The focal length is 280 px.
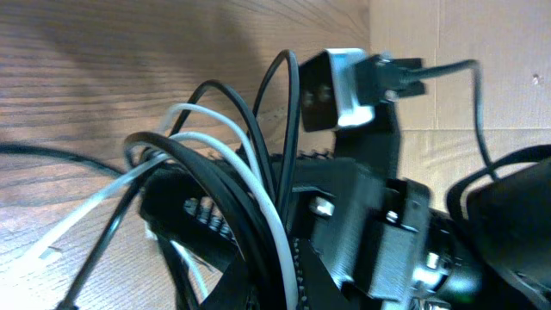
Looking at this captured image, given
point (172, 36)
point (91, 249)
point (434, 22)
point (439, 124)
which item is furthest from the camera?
point (439, 124)

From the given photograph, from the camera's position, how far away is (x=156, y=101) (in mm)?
273

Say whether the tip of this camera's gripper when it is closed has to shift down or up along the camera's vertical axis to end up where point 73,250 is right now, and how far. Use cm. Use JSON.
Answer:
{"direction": "down", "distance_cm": 4.2}

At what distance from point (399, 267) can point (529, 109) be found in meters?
0.766

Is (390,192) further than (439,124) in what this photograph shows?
No

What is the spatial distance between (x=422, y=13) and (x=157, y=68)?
0.707 meters

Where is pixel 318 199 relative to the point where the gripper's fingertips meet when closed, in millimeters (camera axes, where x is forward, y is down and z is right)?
(10, -17, 16)

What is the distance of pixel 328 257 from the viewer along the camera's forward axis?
102mm

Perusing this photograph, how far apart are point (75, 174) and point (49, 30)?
10.8 cm

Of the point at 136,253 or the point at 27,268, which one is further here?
the point at 136,253

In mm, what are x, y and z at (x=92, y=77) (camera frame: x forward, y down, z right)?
(226, -63, -151)

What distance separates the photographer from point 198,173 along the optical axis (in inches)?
3.44

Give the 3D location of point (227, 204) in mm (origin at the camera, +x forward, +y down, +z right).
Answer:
(82, 14, -15)

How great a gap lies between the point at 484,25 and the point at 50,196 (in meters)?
0.852

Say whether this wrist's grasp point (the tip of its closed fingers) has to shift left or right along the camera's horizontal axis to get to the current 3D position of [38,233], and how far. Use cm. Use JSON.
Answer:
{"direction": "left", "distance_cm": 17.4}

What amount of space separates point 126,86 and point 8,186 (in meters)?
0.113

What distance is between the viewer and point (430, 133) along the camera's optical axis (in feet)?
2.513

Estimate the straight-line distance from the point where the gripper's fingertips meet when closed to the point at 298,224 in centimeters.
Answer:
1.6

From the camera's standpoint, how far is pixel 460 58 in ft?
2.246

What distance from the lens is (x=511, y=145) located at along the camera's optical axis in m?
0.670

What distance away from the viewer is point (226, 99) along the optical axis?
0.352 meters

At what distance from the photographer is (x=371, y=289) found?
4.05 inches

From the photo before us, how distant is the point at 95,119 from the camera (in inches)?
9.02

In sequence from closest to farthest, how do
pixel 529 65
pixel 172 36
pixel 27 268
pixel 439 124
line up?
pixel 27 268 → pixel 172 36 → pixel 529 65 → pixel 439 124

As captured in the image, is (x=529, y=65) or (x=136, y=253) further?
(x=529, y=65)

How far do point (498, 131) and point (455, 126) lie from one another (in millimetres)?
92

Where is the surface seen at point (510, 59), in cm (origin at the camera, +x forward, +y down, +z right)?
(63.4, -21.9, 53.3)
